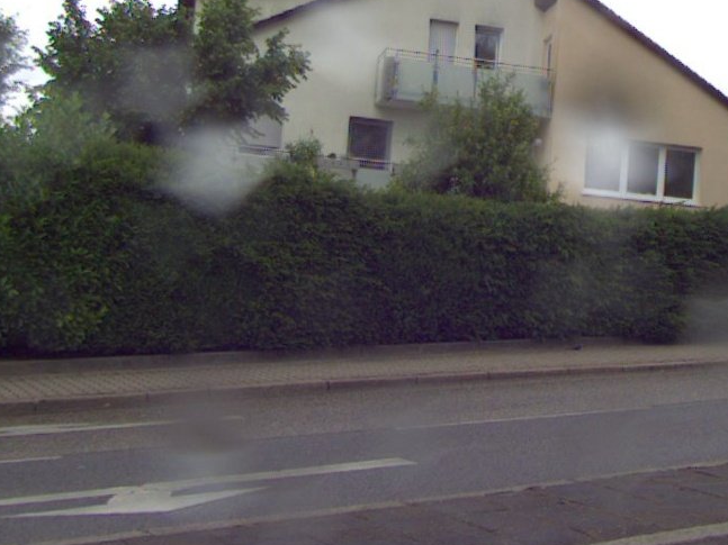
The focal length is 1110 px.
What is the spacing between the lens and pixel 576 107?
93.1ft

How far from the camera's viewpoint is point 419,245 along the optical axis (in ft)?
52.6

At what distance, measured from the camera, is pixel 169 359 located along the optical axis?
14.4 meters

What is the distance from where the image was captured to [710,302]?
1862 cm

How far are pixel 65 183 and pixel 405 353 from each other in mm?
4941

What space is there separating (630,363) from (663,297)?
3.38 m

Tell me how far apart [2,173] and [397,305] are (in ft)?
18.6

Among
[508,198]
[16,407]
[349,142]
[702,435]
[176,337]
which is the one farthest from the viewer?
[349,142]

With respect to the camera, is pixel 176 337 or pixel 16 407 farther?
pixel 176 337

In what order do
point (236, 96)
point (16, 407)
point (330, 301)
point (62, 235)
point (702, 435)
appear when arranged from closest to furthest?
1. point (702, 435)
2. point (16, 407)
3. point (62, 235)
4. point (330, 301)
5. point (236, 96)

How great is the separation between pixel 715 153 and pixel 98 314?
2001cm

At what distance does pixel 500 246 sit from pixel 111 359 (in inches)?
240

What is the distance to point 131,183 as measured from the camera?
14.2m

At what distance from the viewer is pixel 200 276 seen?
14553 millimetres

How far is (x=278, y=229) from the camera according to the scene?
49.4 feet

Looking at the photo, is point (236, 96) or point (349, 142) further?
point (349, 142)

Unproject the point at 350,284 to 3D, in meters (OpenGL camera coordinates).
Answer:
(-0.17, -0.17, -15.66)

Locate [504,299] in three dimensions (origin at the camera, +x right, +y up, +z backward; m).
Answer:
(2.18, -0.39, -16.96)

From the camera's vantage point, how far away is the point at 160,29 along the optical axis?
78.2ft

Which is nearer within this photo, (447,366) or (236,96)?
(447,366)

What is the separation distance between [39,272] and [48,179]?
1.11 metres

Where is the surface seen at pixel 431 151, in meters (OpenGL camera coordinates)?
(1.19, 2.04, -19.21)

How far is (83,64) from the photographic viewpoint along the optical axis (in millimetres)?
24285
